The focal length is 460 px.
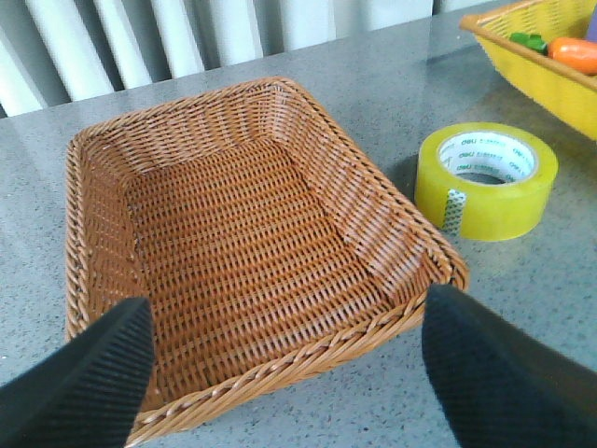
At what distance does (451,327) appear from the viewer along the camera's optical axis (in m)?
0.094

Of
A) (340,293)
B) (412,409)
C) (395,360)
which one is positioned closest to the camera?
(412,409)

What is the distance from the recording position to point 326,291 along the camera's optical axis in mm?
349

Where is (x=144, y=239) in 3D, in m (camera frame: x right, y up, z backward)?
(-0.139, -0.032, -0.411)

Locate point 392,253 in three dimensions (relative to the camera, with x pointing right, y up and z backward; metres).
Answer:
(0.069, -0.037, -0.338)

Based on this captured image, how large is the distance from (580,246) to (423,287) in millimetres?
157

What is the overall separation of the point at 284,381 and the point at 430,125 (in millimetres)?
372

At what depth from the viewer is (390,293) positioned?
334 millimetres

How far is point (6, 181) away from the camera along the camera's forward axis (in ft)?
1.719

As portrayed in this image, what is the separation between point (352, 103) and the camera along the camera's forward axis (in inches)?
22.95

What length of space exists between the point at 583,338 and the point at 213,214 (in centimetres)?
30.5

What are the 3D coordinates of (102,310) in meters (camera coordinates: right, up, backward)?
(-0.129, -0.070, -0.301)

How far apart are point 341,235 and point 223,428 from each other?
17.2cm

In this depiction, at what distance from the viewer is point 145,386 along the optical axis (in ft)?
0.331

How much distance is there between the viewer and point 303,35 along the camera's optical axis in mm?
715

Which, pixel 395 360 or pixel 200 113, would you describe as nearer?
pixel 395 360

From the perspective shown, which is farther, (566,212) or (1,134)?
(1,134)

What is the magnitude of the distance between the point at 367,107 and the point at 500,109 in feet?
0.498

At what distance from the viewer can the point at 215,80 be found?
672 mm

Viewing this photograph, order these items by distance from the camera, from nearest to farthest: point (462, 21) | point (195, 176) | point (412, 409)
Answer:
point (412, 409) → point (195, 176) → point (462, 21)

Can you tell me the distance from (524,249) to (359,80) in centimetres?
34.1

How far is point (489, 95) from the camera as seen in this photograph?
557 mm
